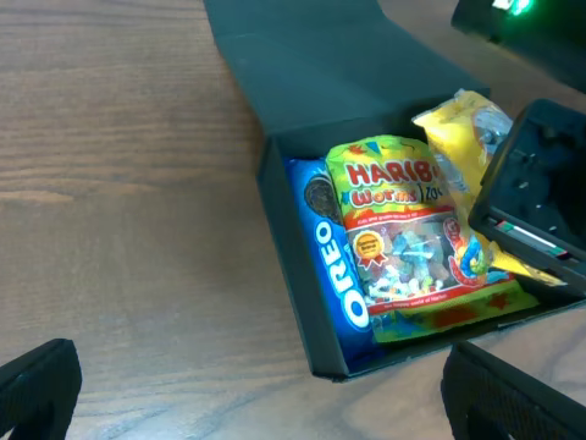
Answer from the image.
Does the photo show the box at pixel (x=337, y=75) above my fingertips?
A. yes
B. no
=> A.
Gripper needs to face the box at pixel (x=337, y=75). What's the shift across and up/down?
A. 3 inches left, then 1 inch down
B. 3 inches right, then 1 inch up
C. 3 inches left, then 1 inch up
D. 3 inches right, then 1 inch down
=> B.
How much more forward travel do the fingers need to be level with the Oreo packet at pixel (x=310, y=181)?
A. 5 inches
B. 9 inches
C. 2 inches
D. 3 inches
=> B.
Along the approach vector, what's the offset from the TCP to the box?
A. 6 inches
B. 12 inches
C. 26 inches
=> B.
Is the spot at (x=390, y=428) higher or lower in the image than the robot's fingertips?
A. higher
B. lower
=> B.
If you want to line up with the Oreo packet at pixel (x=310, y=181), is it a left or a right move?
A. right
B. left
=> A.
